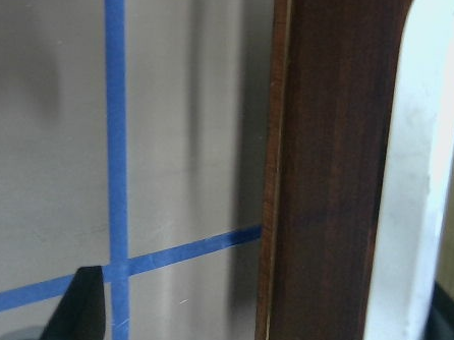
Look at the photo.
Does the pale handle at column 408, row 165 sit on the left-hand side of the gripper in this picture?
No.
